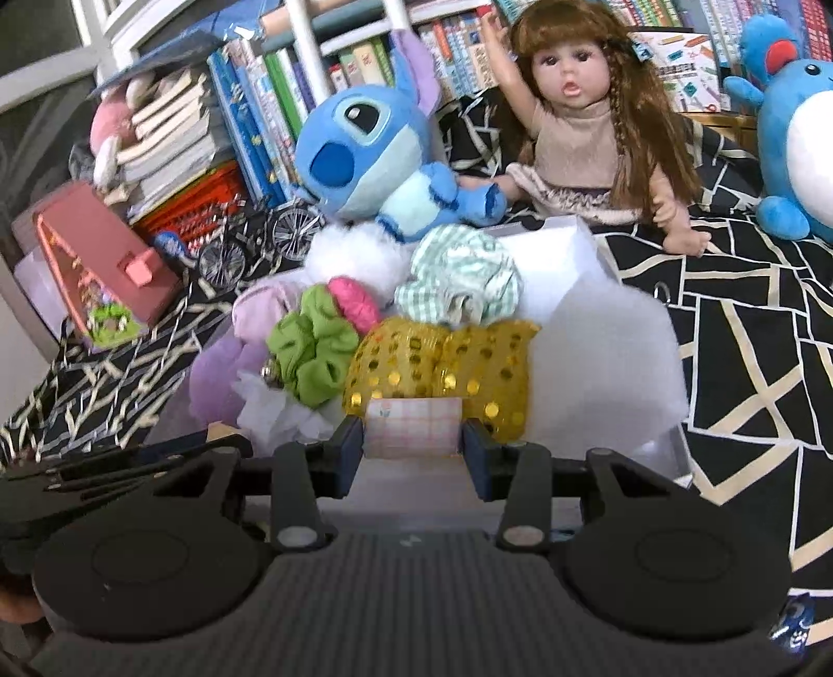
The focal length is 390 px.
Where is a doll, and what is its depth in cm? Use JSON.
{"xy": [594, 109], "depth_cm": 26.1}
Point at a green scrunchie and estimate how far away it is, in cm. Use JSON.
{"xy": [313, 344], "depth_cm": 24.2}
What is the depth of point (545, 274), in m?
0.276
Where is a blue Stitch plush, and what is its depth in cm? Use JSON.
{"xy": [363, 149], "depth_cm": 30.9}
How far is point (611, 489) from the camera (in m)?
0.073
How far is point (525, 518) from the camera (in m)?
0.067
